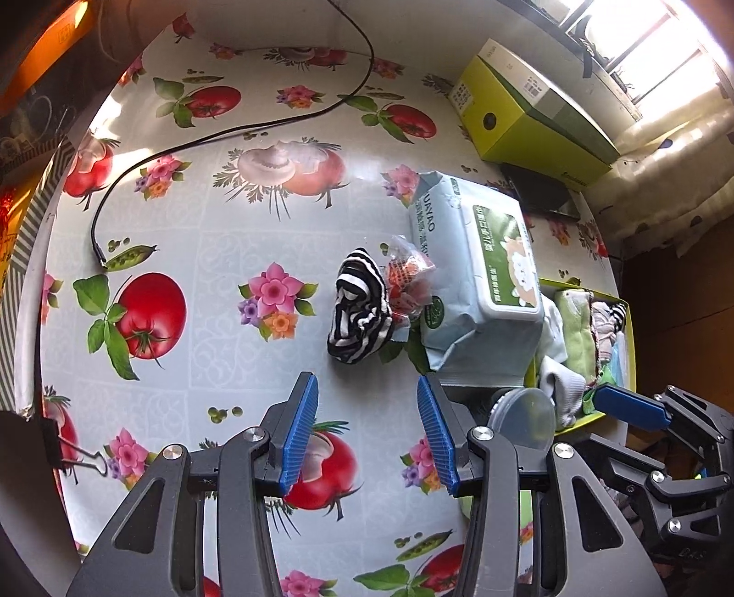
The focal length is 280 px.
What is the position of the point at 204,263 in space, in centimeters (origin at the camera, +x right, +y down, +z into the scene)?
(-12.5, -3.4, 19.2)

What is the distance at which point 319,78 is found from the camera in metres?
0.28

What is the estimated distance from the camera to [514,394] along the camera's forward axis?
0.17 meters

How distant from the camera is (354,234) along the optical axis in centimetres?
23.1

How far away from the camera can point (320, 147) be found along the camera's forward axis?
0.25m

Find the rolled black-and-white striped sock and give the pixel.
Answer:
(360, 307)

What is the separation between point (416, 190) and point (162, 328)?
0.24 m

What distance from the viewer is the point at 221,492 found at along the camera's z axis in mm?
53

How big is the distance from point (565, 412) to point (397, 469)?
16.2 cm

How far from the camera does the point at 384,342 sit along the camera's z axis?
7.24 inches

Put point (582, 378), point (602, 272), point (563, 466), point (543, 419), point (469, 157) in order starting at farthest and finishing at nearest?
point (602, 272)
point (469, 157)
point (582, 378)
point (543, 419)
point (563, 466)

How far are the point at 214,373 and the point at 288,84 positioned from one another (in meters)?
0.34

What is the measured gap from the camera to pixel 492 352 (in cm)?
19.2

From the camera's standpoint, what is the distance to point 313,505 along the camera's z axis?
0.17 metres

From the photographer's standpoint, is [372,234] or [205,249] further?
[372,234]

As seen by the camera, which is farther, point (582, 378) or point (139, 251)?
point (582, 378)

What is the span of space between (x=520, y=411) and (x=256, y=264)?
0.22 meters

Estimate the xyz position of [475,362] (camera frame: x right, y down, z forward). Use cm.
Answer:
(8.1, 4.0, 19.4)
